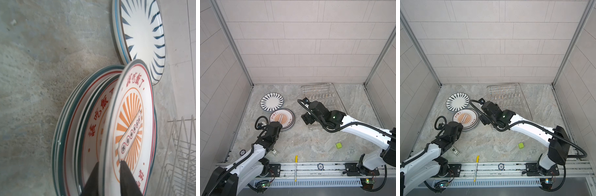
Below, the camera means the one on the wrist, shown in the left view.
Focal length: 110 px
- Shift the hand to face the top sunburst plate at 130,119: how much over and up or down (centimetres)? Return JSON. Use signs: + is left and down.
- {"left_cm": -2.7, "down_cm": -0.9}
- How far forward of the tool tip is the top sunburst plate at 130,119, along the tool axis (centimetres)? Return JSON.
- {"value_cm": 5.6}
